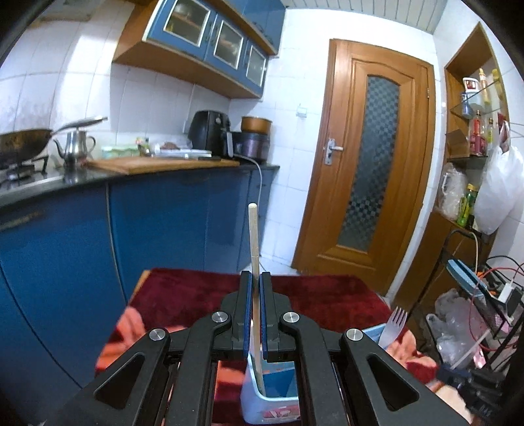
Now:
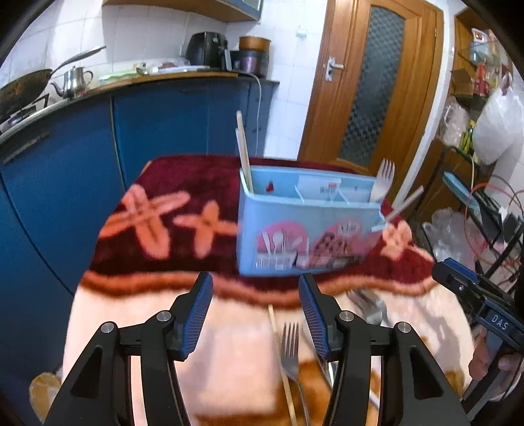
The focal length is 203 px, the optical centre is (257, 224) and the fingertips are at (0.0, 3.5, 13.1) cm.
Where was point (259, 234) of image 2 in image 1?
[267, 412]
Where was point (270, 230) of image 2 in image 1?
[277, 409]
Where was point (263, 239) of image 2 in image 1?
[270, 413]
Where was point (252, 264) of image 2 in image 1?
[258, 420]
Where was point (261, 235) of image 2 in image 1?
[269, 411]
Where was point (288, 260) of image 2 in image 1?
[293, 417]
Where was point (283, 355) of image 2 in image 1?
out of view
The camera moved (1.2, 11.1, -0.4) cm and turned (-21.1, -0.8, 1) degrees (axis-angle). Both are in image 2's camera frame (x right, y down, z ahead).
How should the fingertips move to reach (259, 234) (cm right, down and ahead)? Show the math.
Match in image 1: (267, 412)
Lens distortion: too large to triangulate
Depth by eye ≈ 19.2 cm
Right of the camera = (x - centre x) × depth / focal length = (259 - 257) × 19.2 / 203 = 0.2 cm
Down from the camera = (y - centre y) × depth / focal length = (234 - 224) × 19.2 / 203 = 0.9 cm
From the fingertips = (right, down, depth) - fingertips = (0.2, 0.9, 19.2) - (0.0, 3.5, 13.1) = (0.2, -2.6, 6.1) cm
Between the fingers? no
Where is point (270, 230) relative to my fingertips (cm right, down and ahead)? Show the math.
Match in image 1: (277, 409)
Lens distortion: too large to triangulate
Depth by eye ≈ 18.8 cm
Right of the camera = (x - centre x) × depth / focal length = (270 - 257) × 18.8 / 203 = 1.2 cm
Down from the camera = (y - centre y) × depth / focal length = (230 - 224) × 18.8 / 203 = 0.6 cm
From the fingertips = (right, down, depth) - fingertips = (1.2, 0.6, 18.8) - (0.0, 3.5, 13.1) = (1.2, -2.9, 5.7) cm
Between the fingers? no
